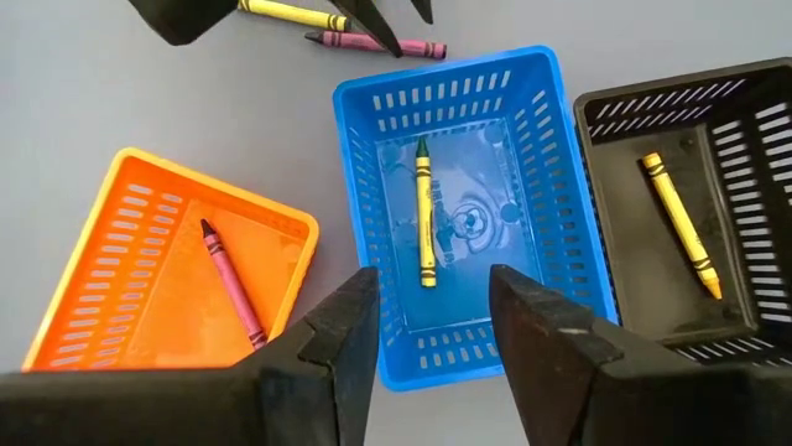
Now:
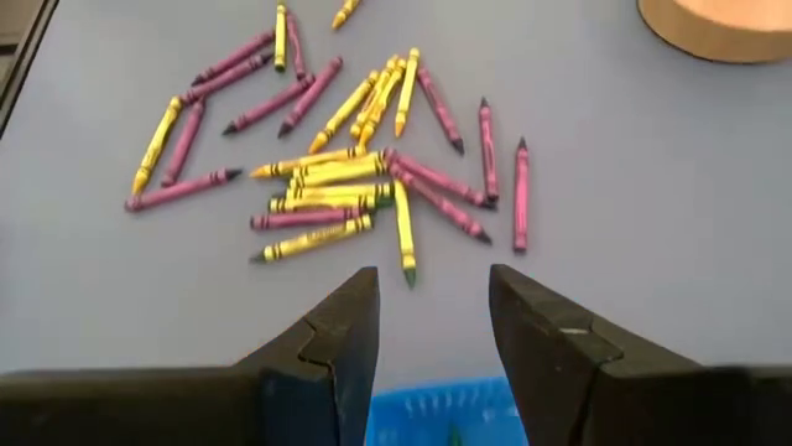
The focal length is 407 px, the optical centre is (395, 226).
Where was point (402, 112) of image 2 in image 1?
out of view
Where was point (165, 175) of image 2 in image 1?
out of view
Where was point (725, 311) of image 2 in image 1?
[693, 35]
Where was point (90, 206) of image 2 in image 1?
out of view
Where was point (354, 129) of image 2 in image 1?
out of view
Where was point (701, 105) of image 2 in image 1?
out of view
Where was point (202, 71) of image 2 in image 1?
out of view
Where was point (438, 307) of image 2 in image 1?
[411, 40]
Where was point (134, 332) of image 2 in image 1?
[105, 78]
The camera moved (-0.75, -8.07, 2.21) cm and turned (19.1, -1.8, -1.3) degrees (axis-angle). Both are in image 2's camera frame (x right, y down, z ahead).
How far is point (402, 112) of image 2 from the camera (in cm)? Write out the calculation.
In image 1: out of view, so can't triangulate
Estimated depth ≈ 32.2 cm
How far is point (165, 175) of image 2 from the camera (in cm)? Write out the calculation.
In image 1: out of view, so can't triangulate
Estimated depth ≈ 31.5 cm
